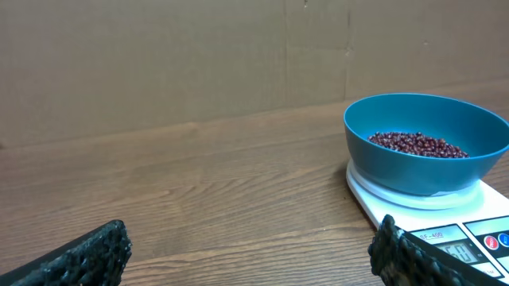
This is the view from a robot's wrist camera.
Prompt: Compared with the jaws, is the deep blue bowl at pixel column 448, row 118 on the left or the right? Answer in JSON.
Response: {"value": "right"}

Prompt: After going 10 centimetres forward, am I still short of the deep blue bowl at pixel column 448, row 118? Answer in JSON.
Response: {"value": true}

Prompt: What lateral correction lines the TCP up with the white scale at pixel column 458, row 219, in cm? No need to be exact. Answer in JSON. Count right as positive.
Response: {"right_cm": 22}

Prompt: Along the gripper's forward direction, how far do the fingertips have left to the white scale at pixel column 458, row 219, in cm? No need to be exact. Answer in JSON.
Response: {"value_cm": 14}

